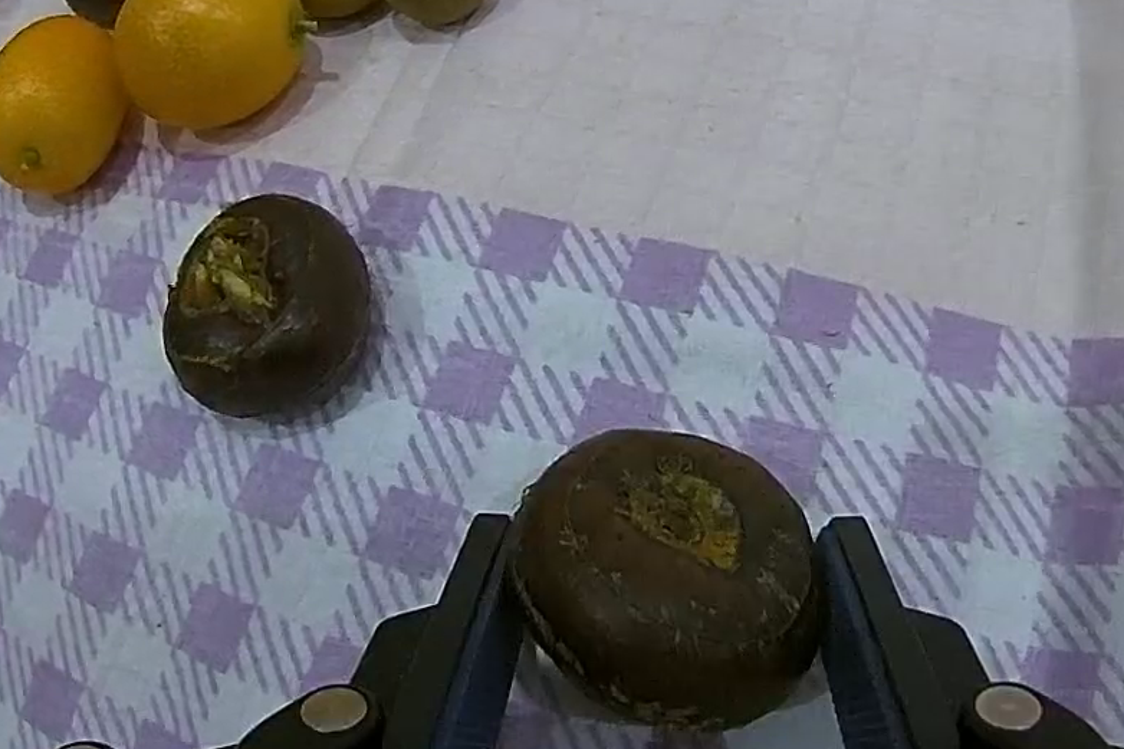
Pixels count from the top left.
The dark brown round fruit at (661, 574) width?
About 3.5 cm

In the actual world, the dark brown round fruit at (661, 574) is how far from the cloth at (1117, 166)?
About 12.6 cm

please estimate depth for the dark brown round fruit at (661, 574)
About 8.9 cm

